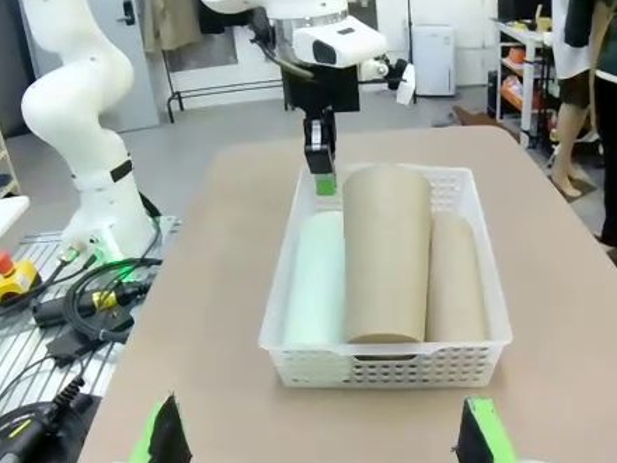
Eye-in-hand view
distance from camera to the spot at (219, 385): 47.9 centimeters
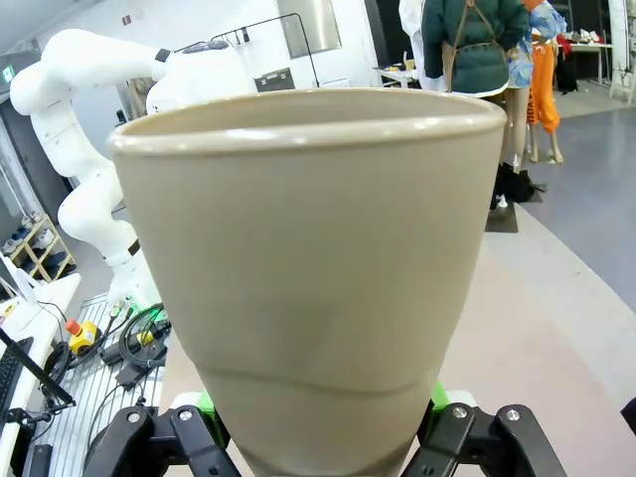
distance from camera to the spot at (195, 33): 324.1 centimeters
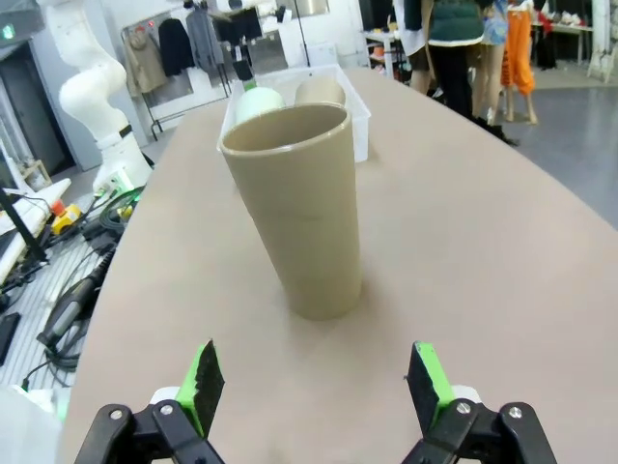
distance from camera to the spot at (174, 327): 31.6 centimeters
